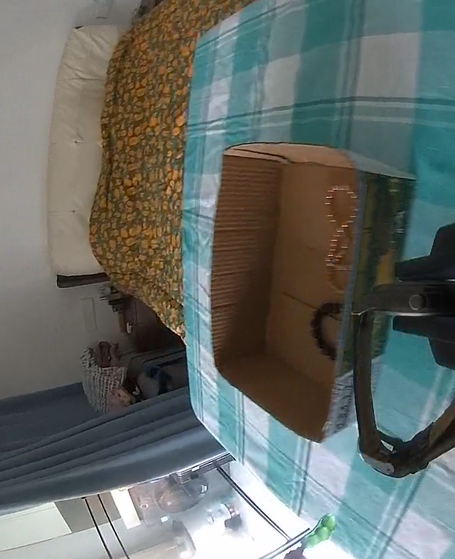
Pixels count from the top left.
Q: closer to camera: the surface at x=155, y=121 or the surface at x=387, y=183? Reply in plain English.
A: The surface at x=387, y=183 is nearer.
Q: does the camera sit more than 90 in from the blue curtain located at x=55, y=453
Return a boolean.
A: false
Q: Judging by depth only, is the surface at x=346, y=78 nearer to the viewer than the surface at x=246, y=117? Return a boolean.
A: true
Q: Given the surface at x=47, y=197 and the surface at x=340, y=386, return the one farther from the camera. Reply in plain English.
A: Looks like the surface at x=47, y=197.
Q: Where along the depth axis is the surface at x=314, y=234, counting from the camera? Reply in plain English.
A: Depth: 16.0 in.
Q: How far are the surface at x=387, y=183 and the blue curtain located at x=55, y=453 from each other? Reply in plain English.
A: About 79.0 in.
